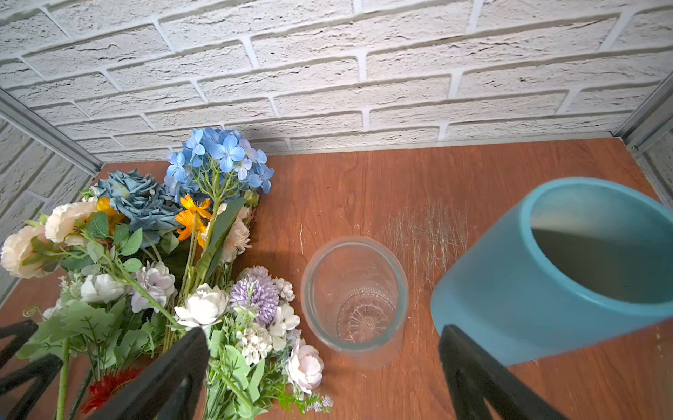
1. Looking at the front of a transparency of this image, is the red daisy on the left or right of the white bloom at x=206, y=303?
left
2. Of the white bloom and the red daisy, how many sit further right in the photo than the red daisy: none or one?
one
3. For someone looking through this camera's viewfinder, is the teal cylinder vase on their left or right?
right
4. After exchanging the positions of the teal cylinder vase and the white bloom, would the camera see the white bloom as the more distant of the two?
no
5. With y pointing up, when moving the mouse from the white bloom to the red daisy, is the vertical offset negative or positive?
negative
